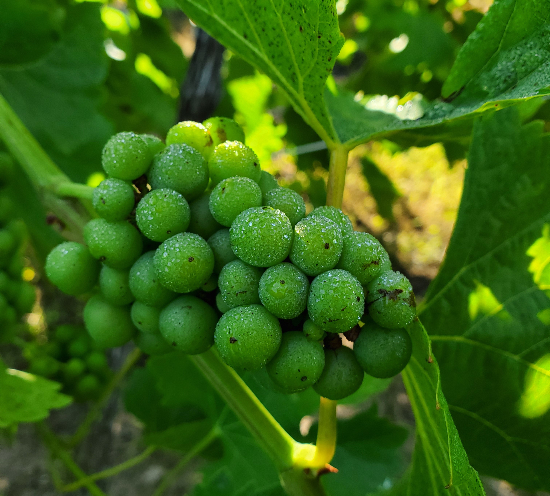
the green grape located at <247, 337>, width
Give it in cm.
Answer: 1.3 cm
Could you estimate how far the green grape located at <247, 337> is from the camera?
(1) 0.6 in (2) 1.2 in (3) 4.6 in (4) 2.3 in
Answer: 3
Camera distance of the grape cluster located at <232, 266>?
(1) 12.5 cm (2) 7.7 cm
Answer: 1
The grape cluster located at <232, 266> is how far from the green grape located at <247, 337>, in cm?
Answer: 1.6 cm
